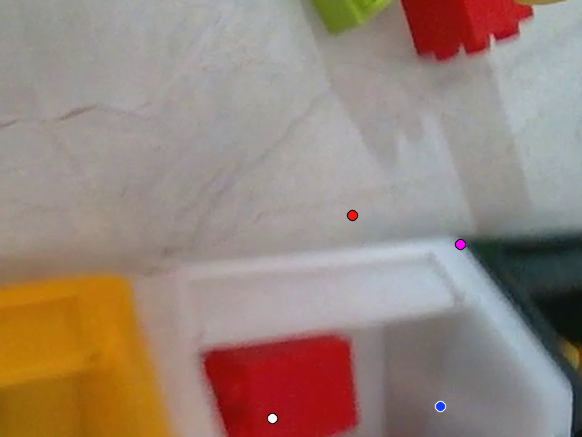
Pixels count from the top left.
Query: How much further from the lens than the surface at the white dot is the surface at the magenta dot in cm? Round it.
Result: 3cm
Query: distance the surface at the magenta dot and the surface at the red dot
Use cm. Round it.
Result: 4cm
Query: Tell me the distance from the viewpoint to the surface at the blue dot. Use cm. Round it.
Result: 23cm
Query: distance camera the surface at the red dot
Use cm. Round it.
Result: 25cm
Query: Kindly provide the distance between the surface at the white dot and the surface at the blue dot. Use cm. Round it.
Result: 7cm
